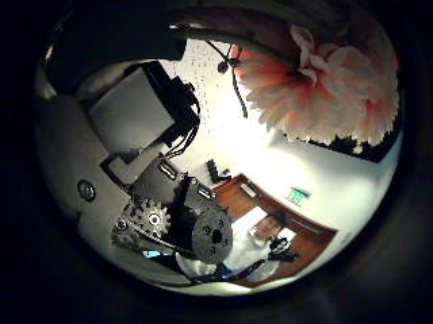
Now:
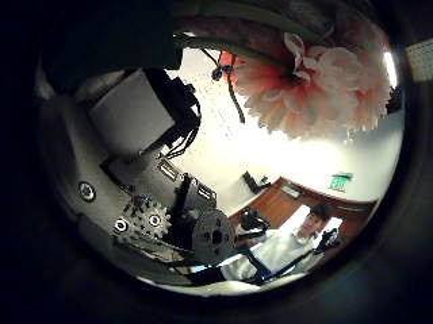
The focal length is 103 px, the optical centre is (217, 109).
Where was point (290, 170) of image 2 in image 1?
[251, 170]
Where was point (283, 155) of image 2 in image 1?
[249, 154]
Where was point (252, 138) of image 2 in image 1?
[227, 128]
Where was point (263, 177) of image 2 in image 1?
[225, 169]
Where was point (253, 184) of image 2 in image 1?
[215, 173]
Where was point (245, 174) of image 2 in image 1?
[209, 162]
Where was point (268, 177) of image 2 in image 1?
[230, 170]
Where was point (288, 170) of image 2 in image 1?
[250, 170]
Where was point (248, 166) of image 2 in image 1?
[215, 155]
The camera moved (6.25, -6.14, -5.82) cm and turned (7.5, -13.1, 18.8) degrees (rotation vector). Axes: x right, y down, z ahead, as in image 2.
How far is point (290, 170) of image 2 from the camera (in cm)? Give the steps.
In image 1: (251, 170)
Lens distortion: too large to triangulate
Depth by eye ≈ 124.6 cm
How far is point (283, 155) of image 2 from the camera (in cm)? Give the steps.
In image 1: (249, 154)
Lens distortion: too large to triangulate
Depth by eye ≈ 147.0 cm
